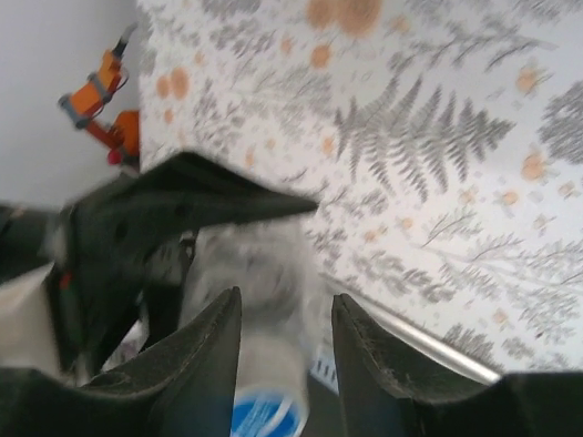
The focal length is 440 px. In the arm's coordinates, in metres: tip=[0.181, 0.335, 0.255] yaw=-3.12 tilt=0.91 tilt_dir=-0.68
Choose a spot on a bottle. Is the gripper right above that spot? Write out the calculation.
Bottle: at (270, 281)
Spot straight below the gripper: (526, 194)
Offset right in the image ≈ -0.026 m
Offset up in the image ≈ -0.006 m
Image right, in the arm's axes = (cos(yaw), sin(yaw)) = (cos(-3.12), sin(-3.12)) = (-1.000, -0.022)
Image up, in the arm's axes = (-sin(yaw), cos(yaw)) = (0.022, -1.000)
Move = offset right × image right + offset up × image up = -0.026 × (-1.000, -0.022) + (-0.006) × (0.022, -1.000) = (0.026, 0.007) m
Goal = tip + move = (0.181, 0.335) + (0.026, 0.007) = (0.207, 0.342) m
Length of the move = √(0.026² + 0.007²) = 0.027 m
Lined up (within 0.02 m)? 0.027 ≥ 0.02, so no
